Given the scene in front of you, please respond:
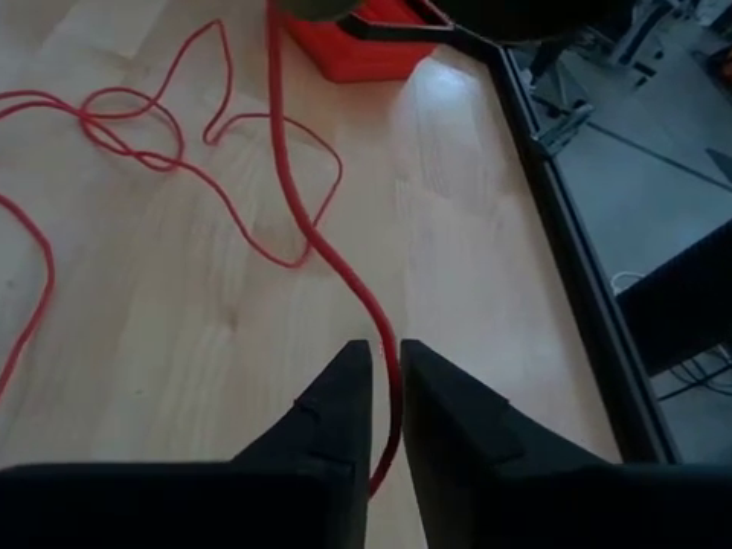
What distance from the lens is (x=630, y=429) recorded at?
275 mm

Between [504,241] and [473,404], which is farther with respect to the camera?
[504,241]

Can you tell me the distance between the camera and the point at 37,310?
175mm

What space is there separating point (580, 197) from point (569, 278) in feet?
7.09

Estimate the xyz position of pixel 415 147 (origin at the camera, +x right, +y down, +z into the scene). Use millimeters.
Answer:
(36, -94, 368)

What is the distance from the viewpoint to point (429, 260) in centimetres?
29.7

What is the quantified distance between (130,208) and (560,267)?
27.8 cm

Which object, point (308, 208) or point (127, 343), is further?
point (308, 208)

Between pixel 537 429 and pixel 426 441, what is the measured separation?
0.02 metres

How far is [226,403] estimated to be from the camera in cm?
18.9

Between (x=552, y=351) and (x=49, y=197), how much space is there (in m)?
0.28

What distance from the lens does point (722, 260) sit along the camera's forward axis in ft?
2.37

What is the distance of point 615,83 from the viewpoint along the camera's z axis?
11.824ft

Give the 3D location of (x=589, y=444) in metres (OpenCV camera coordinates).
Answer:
(0.117, 0.090, 0.267)

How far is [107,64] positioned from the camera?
272 millimetres

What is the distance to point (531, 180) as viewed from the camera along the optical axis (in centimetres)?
40.9

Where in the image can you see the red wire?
(305, 246)

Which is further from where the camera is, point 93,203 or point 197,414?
point 93,203
